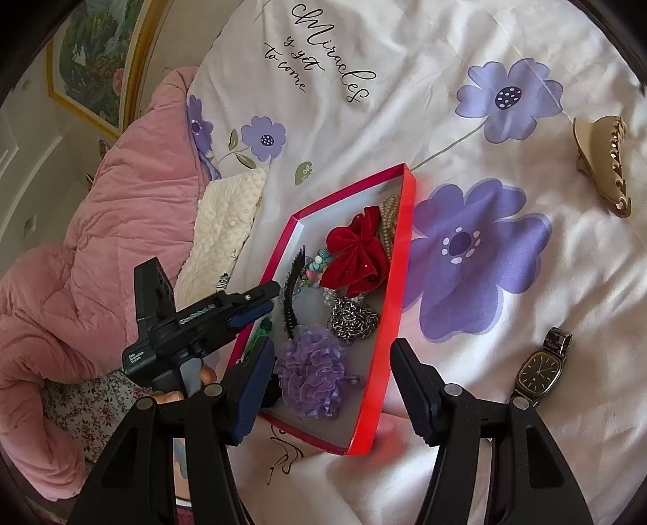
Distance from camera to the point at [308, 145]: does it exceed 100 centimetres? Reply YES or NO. NO.
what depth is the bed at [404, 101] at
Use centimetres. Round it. 30 centimetres.
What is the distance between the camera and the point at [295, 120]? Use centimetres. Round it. 49 centimetres.
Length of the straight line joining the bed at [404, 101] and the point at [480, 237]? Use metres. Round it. 0.27 metres.
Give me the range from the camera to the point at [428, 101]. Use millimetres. 274 millimetres.
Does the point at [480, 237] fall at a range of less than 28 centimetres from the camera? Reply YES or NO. YES.
